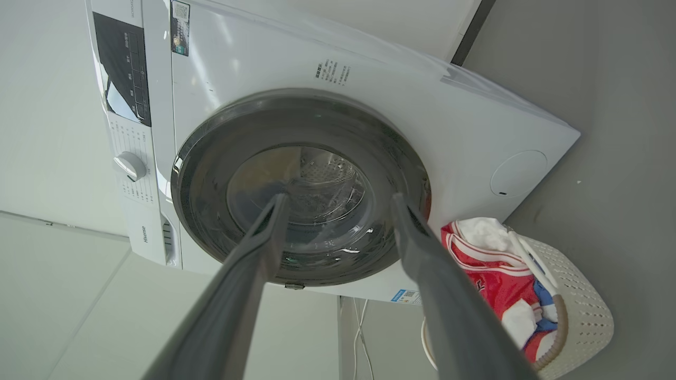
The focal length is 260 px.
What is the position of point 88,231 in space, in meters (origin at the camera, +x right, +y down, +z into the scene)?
(-1.336, 0.252, 1.367)

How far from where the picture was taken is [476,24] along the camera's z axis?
864mm

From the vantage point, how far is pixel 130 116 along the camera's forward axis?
16.98 inches

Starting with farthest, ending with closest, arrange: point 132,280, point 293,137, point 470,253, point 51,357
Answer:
point 132,280 → point 51,357 → point 470,253 → point 293,137

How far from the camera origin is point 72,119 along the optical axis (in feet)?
3.28

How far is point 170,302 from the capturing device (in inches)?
48.18

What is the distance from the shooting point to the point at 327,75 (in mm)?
387

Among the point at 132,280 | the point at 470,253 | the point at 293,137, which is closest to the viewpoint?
the point at 293,137

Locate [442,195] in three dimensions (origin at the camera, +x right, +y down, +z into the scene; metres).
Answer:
(0.218, 0.020, 0.533)

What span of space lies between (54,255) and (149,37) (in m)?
1.52

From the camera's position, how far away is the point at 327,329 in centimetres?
136.4

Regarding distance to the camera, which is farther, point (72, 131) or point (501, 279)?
point (72, 131)

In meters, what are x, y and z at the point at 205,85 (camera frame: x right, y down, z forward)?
(-0.198, -0.152, 0.394)

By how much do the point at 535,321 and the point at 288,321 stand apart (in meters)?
1.19

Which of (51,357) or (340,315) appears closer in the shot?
(51,357)

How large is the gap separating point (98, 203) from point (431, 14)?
168.9cm

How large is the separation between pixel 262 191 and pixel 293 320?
41.88 inches

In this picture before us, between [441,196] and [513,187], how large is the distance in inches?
5.90

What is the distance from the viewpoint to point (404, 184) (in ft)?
1.52

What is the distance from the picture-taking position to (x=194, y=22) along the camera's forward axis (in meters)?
0.34

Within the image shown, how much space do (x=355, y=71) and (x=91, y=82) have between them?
1.07 metres

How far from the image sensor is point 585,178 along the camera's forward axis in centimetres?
46.9

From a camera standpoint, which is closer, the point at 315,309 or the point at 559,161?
the point at 559,161
